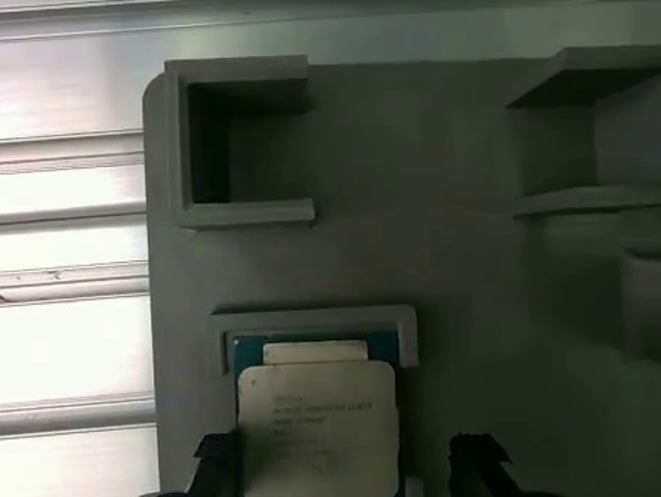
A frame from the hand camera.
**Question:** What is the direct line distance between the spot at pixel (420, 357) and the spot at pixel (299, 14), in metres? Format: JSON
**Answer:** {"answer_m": 0.111}

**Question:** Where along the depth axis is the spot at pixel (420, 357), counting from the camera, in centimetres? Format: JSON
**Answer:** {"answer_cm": 17.5}

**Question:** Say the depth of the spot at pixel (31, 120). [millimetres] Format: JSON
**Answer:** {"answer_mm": 172}

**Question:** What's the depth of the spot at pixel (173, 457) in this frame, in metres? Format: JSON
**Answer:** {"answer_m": 0.171}

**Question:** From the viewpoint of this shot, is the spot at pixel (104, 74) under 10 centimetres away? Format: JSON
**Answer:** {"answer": false}

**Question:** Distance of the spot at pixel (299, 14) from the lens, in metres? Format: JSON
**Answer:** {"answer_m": 0.178}

